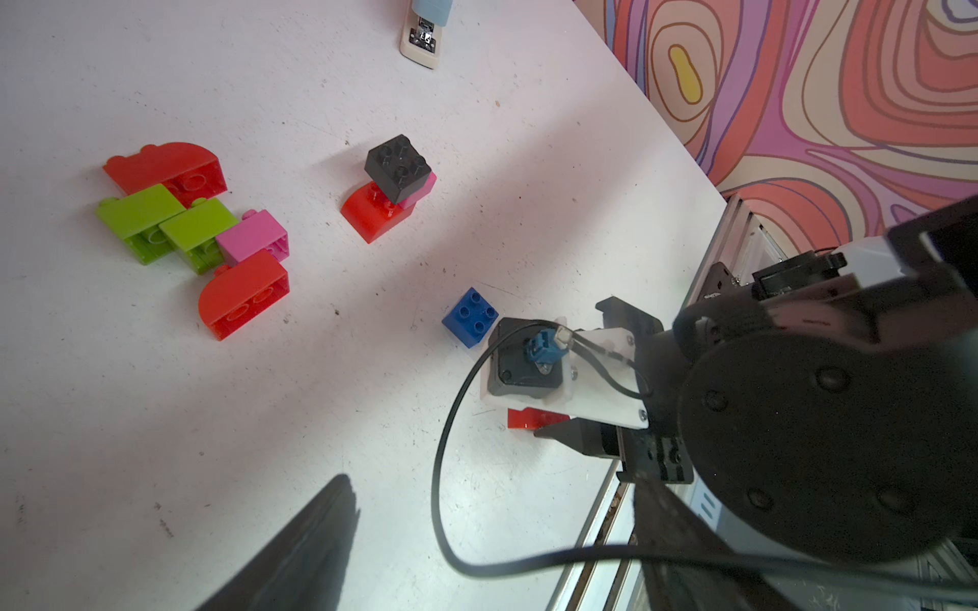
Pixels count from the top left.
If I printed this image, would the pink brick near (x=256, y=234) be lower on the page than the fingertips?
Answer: No.
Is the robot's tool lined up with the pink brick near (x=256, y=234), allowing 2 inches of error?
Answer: No.
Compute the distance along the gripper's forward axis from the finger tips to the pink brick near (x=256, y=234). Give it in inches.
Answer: 5 inches.
